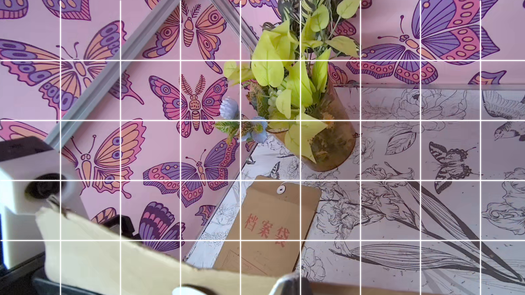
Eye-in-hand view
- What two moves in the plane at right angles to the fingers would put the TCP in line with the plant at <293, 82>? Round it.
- Left 0.01 meters, up 0.03 meters.
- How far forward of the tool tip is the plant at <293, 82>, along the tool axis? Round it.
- Around 0.37 meters.
